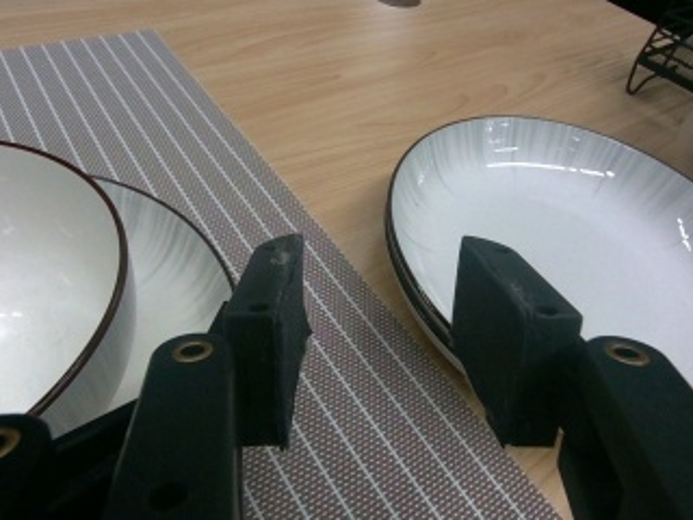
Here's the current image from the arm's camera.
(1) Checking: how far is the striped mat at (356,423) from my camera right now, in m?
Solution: 0.177 meters
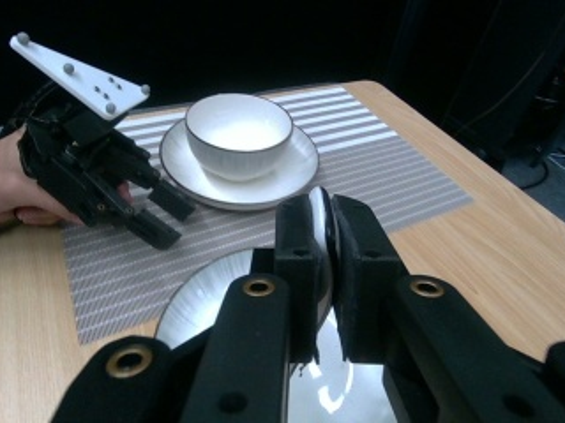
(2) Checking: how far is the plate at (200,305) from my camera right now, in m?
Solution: 0.301 meters
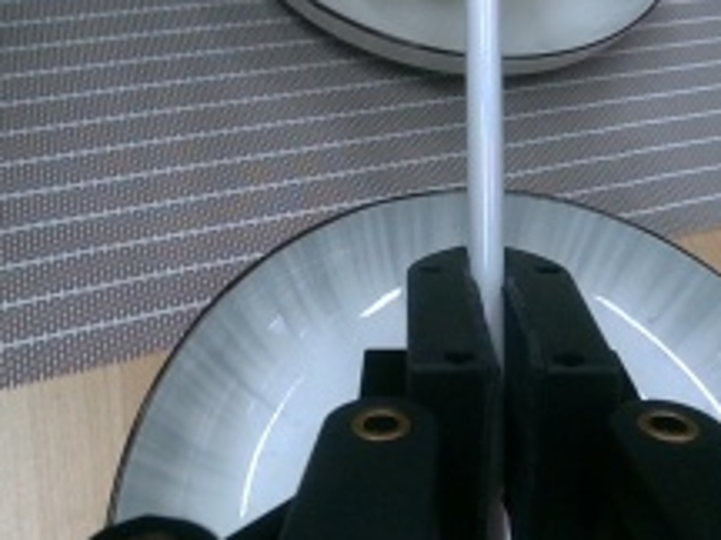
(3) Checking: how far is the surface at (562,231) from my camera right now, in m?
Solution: 0.200 meters
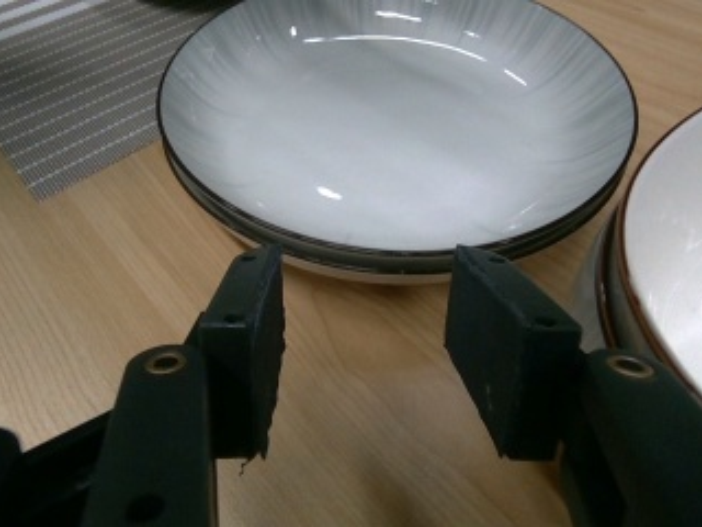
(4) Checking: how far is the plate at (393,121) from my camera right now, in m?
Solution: 0.214 meters
